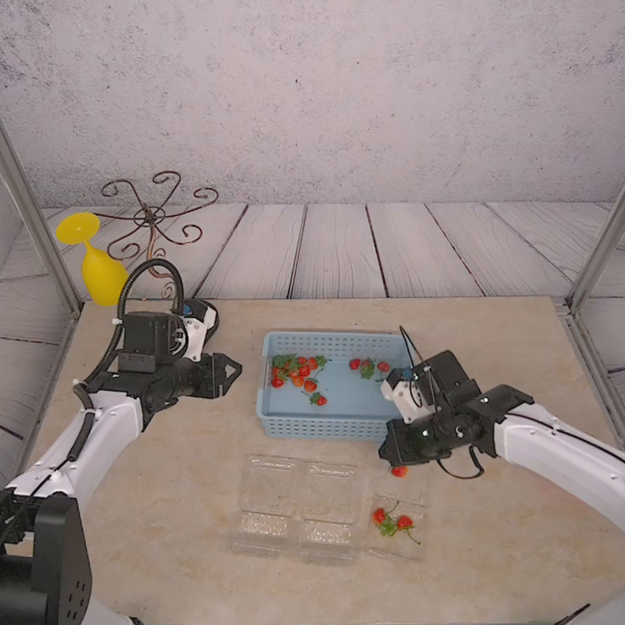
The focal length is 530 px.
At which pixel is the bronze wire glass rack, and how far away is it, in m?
(152, 218), 0.939 m
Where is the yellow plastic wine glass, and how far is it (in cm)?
(100, 272), 95.4 cm
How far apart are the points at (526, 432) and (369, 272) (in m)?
0.687
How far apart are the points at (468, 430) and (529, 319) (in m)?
0.691
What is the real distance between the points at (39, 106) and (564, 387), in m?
1.128
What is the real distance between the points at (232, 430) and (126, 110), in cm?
60.9
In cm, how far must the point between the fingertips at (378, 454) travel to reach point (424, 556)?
17.4
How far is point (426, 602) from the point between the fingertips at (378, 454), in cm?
23.2
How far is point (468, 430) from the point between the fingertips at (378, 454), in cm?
25.9
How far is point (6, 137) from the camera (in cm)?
95.2
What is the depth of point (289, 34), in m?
0.844
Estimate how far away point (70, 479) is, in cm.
48.5
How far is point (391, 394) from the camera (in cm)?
82.1
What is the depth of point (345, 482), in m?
0.939
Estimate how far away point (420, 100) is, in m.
0.919
